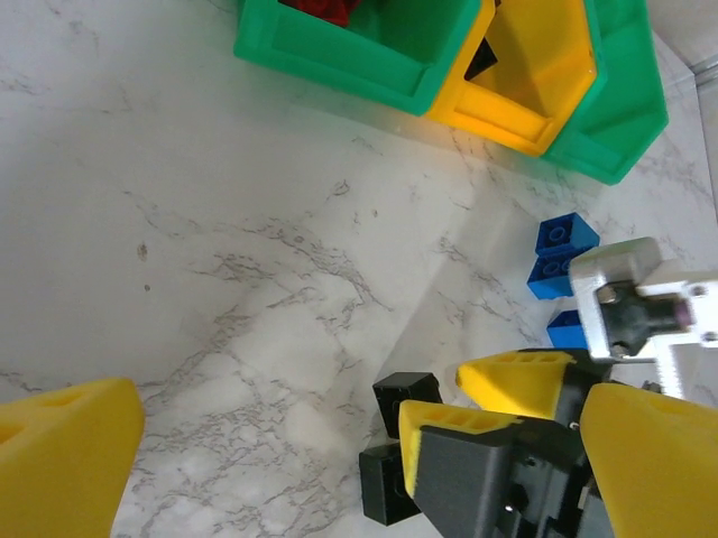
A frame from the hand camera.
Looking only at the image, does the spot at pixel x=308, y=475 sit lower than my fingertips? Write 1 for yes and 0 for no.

1.

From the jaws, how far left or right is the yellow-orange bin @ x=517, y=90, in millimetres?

Probably 122 millimetres right.

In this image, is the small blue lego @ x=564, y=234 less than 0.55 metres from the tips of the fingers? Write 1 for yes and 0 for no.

1

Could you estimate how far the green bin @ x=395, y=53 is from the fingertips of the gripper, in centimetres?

Approximately 21 centimetres.

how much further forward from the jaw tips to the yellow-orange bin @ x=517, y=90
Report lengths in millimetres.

Something like 310 millimetres.

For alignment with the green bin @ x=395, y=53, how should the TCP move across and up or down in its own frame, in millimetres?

It's 16 millimetres right and 57 millimetres up.

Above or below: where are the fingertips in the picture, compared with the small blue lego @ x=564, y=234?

The fingertips appear below the small blue lego @ x=564, y=234 in the picture.

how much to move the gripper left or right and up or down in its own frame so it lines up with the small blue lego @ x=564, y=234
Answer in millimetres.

You'd move 160 millimetres right and 77 millimetres down.

